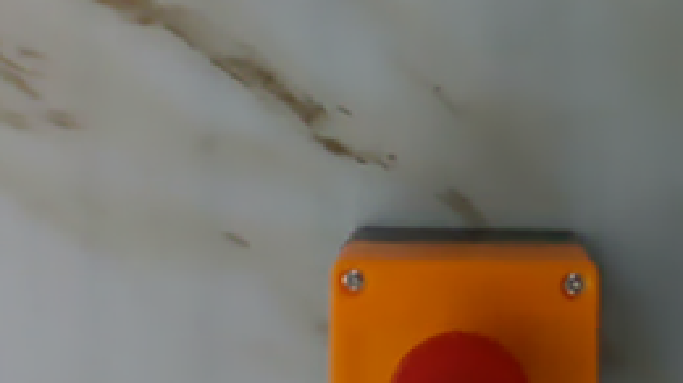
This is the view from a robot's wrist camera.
Input: Depth of pixel x=208, y=350 from the viewer?
A. 40.7cm B. 20.2cm C. 57.8cm D. 28.6cm
Output: A. 40.7cm
Input: From the camera, how far is pixel x=384, y=85?
A. 141.1cm B. 38.9cm C. 74.1cm
Output: B. 38.9cm
Input: Please report the distance between the lens and pixel x=203, y=24.
A. 83.8cm B. 39.2cm C. 179.2cm D. 383.2cm
Output: B. 39.2cm
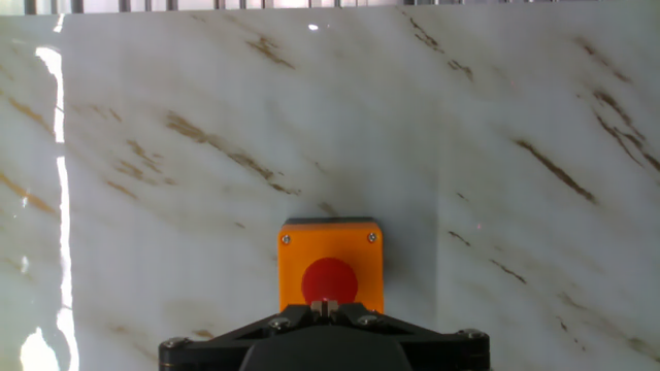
Input: Depth of pixel x=377, y=42 from the viewer?
A. 10.7cm B. 38.3cm C. 20.2cm D. 72.5cm
Output: B. 38.3cm
Input: From the camera, how far is pixel x=598, y=86?
A. 60.7cm B. 38.7cm
Output: B. 38.7cm
Input: Please report the distance between the lens and pixel x=53, y=174.
A. 69.9cm B. 39.0cm C. 21.7cm
Output: B. 39.0cm
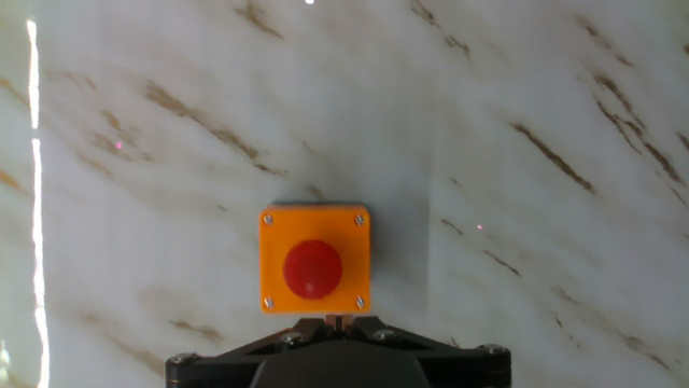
Input: Depth of pixel x=251, y=307 from the viewer?
A. 16.6cm B. 28.9cm C. 9.5cm
Output: B. 28.9cm
Input: From the camera, how far is pixel x=99, y=295?
A. 233.4cm B. 28.2cm C. 57.1cm D. 115.4cm
Output: B. 28.2cm
Input: Please report the distance between the lens and pixel x=440, y=318.
A. 49.5cm B. 29.8cm
Output: B. 29.8cm
